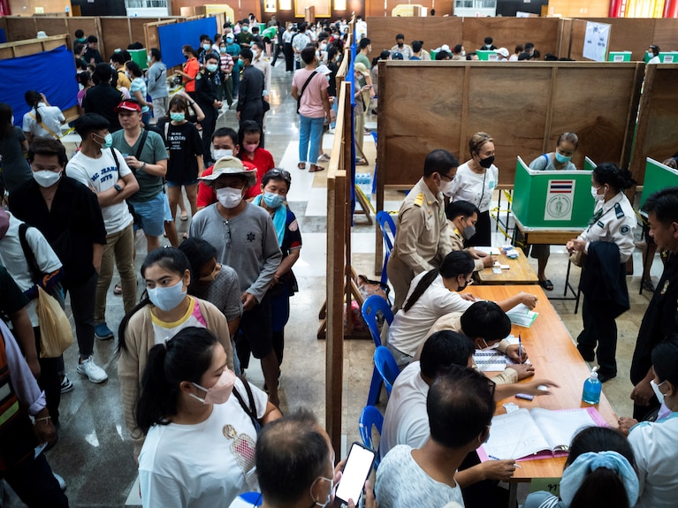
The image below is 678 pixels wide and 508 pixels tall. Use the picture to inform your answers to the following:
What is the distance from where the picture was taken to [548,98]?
609 cm

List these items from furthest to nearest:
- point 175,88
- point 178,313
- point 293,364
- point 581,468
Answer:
point 175,88 → point 293,364 → point 178,313 → point 581,468

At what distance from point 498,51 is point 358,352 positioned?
9.78m

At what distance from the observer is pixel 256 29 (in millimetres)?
22954

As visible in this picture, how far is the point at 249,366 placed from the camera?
4521mm

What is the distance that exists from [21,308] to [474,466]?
2.18 m

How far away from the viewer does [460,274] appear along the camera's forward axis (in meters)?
3.48

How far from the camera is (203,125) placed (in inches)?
322

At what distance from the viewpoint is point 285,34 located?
2034 cm

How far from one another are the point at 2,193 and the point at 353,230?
431cm

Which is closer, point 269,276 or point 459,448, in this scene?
point 459,448

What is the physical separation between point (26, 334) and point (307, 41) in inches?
634

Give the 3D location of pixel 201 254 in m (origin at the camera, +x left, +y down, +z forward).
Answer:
(0.68, 0.00, 2.87)

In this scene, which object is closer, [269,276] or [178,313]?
[178,313]

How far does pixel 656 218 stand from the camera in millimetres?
3246

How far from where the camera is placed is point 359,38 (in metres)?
13.8

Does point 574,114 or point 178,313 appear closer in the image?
point 178,313

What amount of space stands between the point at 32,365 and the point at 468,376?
2182 millimetres

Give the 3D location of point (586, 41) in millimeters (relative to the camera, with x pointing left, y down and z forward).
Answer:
(-5037, -4334, 11640)

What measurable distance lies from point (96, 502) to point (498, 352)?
240 centimetres

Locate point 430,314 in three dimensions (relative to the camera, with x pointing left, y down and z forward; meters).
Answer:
(-0.54, 0.36, 3.42)

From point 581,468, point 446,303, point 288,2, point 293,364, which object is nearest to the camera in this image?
point 581,468

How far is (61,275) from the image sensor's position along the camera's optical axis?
3.45m
